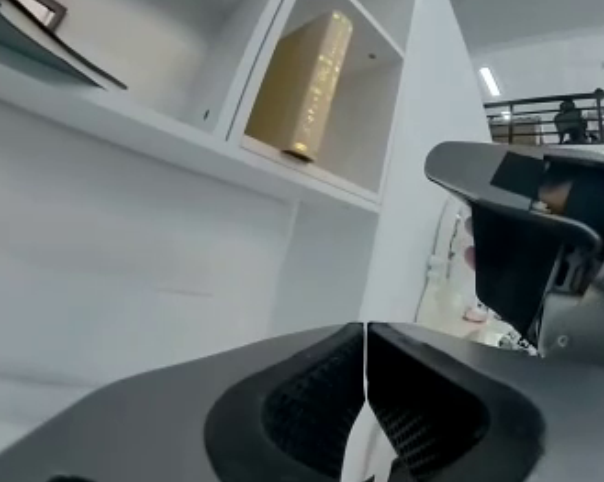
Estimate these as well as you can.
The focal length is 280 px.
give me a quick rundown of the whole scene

Tilted view past a dark gripper toward white shelving, with a gold or yellow book-like item standing in one of the compartments. Another grey and black device is at the right edge. Behind it there's a cluttered area, a dark railing and a lit ceiling light.

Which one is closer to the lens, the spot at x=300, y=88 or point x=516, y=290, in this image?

point x=516, y=290

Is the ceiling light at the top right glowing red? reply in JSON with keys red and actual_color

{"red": false, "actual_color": "white"}

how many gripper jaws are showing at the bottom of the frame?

Two jaws

